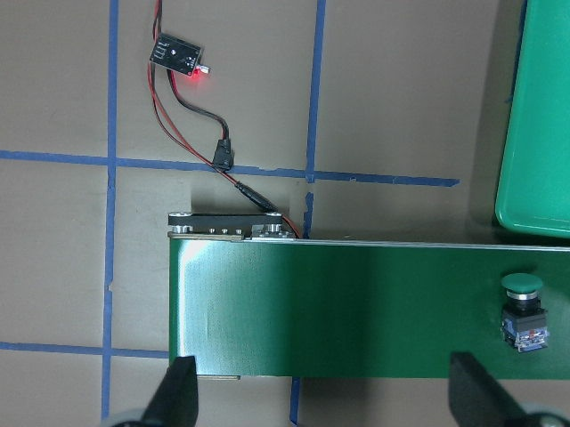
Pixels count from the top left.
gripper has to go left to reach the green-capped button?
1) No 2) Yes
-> 1)
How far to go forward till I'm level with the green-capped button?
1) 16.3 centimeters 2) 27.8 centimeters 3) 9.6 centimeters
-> 2)
